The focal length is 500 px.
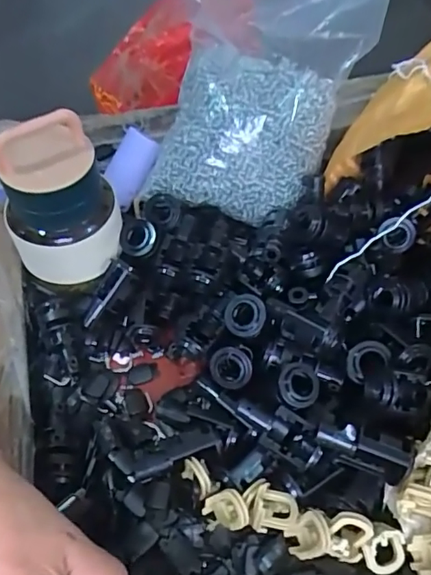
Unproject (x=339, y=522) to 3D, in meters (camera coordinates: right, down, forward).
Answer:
(0.065, 0.125, 0.261)

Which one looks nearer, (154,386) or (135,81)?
(154,386)

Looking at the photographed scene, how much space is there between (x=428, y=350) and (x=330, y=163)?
18.1cm

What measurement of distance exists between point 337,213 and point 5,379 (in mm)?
264

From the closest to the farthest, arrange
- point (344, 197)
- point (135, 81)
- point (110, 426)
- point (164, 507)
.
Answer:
point (164, 507)
point (110, 426)
point (344, 197)
point (135, 81)

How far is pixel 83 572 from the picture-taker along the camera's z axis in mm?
196

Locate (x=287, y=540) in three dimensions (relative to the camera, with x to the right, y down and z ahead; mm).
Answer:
(40, 142, 274)

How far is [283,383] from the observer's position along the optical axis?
11.76 inches

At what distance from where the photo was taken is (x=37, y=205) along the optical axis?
312 millimetres

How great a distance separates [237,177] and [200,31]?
0.113 metres

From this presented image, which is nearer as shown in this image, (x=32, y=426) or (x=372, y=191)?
(x=32, y=426)

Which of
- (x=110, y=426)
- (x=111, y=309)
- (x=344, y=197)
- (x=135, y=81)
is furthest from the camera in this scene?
(x=135, y=81)

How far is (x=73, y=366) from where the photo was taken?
13.11 inches

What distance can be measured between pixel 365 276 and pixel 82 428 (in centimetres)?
21.1

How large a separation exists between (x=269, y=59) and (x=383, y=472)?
29.0 centimetres

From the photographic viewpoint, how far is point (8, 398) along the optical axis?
32.6cm

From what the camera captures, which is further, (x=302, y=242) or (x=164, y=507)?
(x=302, y=242)

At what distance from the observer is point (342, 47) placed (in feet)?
1.288

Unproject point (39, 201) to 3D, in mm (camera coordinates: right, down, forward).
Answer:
(-108, -52, 310)

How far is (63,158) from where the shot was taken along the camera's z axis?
321 mm

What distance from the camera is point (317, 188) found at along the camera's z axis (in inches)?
14.93

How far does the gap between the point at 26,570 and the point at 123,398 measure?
0.514ft

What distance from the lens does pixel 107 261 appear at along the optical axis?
359 millimetres
